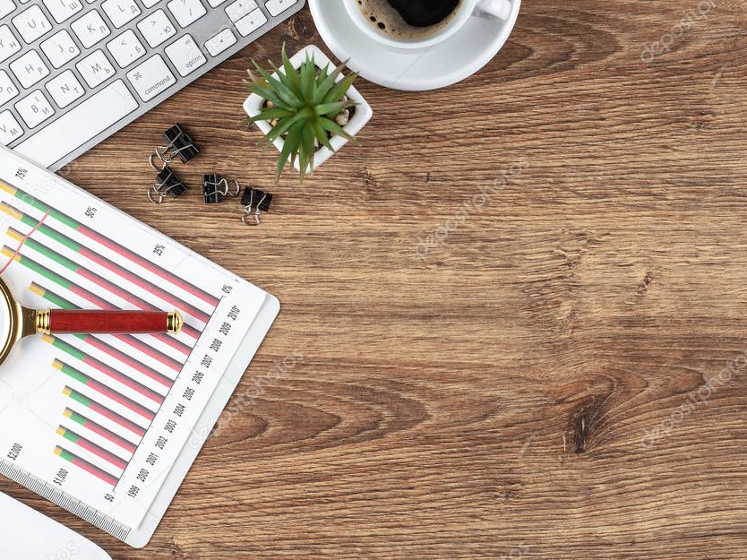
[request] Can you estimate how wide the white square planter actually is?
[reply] Something like 5.7 cm.
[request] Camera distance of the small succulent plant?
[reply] Estimated at 49.8 cm.
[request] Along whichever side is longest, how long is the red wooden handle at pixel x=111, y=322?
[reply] My estimate is 6.5 cm.
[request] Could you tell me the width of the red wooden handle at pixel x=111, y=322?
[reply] Just about 1.2 cm.
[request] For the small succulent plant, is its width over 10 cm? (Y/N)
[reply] N
